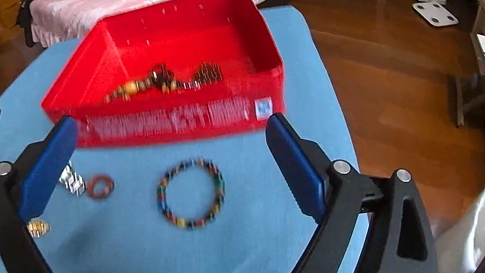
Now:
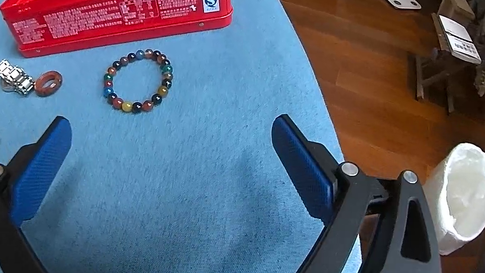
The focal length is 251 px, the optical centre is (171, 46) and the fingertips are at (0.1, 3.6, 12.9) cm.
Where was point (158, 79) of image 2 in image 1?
[211, 194]
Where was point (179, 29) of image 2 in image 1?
[231, 130]
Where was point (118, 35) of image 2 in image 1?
[169, 137]
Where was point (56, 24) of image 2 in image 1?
[103, 126]
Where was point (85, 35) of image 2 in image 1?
[134, 136]
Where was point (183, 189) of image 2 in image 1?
out of view
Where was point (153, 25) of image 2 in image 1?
[204, 130]
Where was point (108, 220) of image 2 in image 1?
out of view
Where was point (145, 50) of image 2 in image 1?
[198, 158]
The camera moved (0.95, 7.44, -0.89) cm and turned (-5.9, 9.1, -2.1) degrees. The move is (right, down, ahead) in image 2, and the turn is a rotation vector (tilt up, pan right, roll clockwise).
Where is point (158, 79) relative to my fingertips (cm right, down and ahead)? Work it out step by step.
Same point in image 1: (211, 194)
Lens distortion: too large to triangulate
Depth ≈ 20.1 cm
Right of the camera = (x − centre x) × depth ÷ focal length = (158 − 171) × 20.1 ÷ 251 = -1.0 cm
Down from the camera = (y − centre y) × depth ÷ focal length = (79 − 46) × 20.1 ÷ 251 = 2.6 cm
Offset = (right, down, depth) − fingertips = (-1.0, 2.6, 20.1) − (0.1, 3.6, 12.9) = (-1.1, -1.0, 7.2) cm
If I closed now, would that point be between the fingertips? no
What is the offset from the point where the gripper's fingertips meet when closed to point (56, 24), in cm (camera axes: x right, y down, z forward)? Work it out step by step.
Same point in image 1: (103, 126)
Lens distortion: too large to triangulate
Depth ≈ 23.2 cm
Right of the camera ≈ -11.5 cm
Down from the camera ≈ -2.2 cm
Offset = (right, down, depth) − fingertips = (-11.5, -2.2, 23.2) − (0.1, 3.6, 12.9) = (-11.6, -5.8, 10.3) cm
If I closed now, would that point be between the fingertips? no
